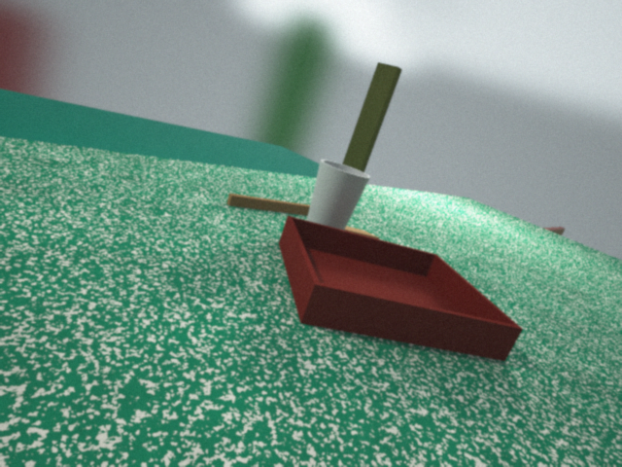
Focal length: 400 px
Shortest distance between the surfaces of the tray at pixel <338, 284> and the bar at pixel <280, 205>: 0.114m
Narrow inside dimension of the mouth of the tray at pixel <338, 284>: 0.157m
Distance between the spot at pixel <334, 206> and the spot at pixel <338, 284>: 0.121m
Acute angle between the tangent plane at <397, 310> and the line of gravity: 0 deg
